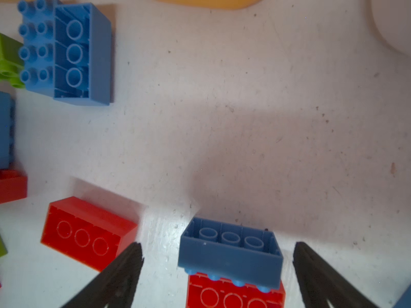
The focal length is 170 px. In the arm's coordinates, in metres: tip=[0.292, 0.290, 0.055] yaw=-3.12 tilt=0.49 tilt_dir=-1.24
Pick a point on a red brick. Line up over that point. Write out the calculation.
Red brick: pixel (235, 295)
Spot straight below the gripper: (221, 224)
Error right in the picture ≈ 0.011 m
Error up in the picture ≈ -0.043 m
Picture right, in the arm's axes = (cos(yaw), sin(yaw)) = (cos(-3.12), sin(-3.12)) = (-1.000, -0.022)
Picture up, in the arm's axes = (-sin(yaw), cos(yaw)) = (0.022, -1.000)
Move = error right × picture right + error up × picture up = 0.011 × (-1.000, -0.022) + (-0.043) × (0.022, -1.000) = (-0.012, 0.043) m
Target = tip + move = (0.292, 0.290) + (-0.012, 0.043) = (0.280, 0.333) m
Length of the move = √((-0.012)² + 0.043²) = 0.045 m
Already lined up (within 0.02 m)? 0.045 ≥ 0.02, so no
